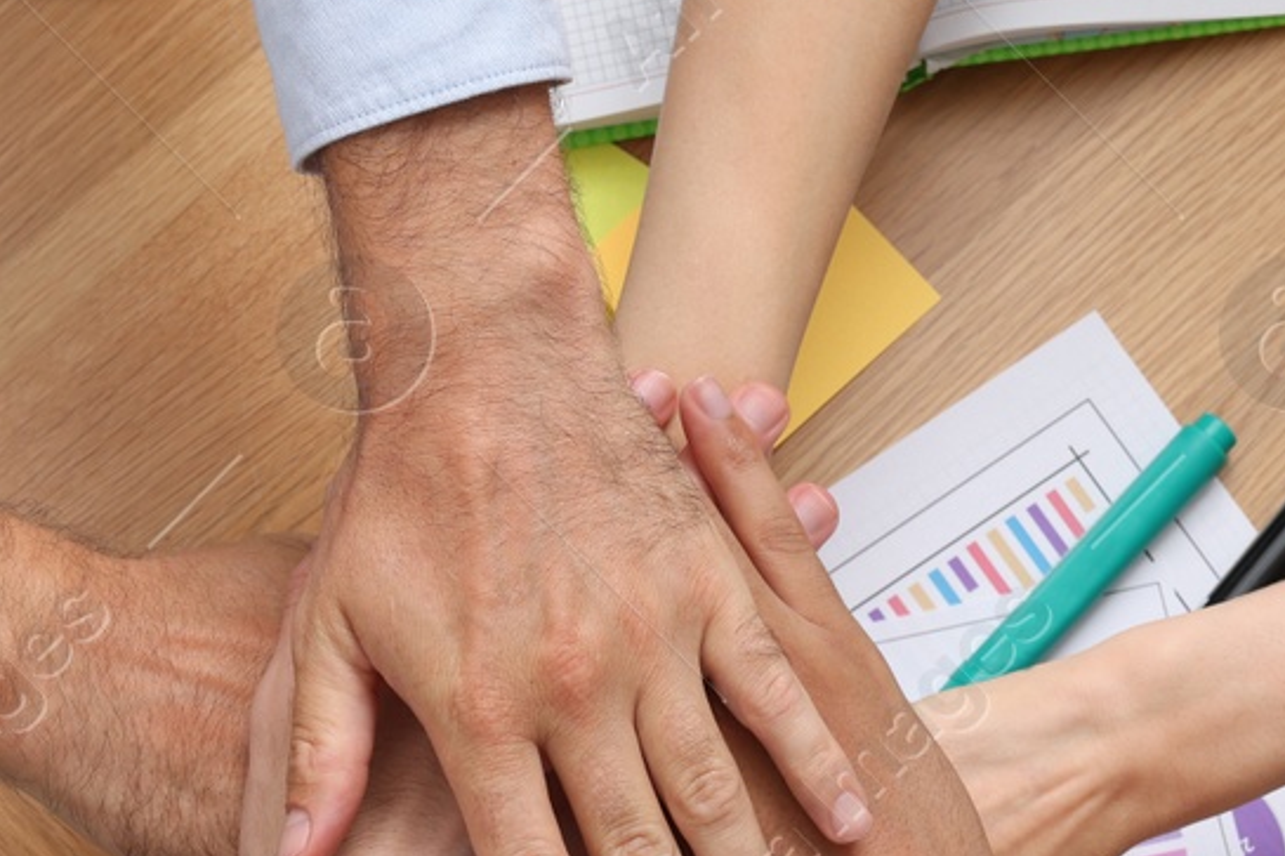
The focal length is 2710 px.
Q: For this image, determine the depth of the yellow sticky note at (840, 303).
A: approx. 783 mm
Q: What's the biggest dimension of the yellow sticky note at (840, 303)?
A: approx. 106 mm
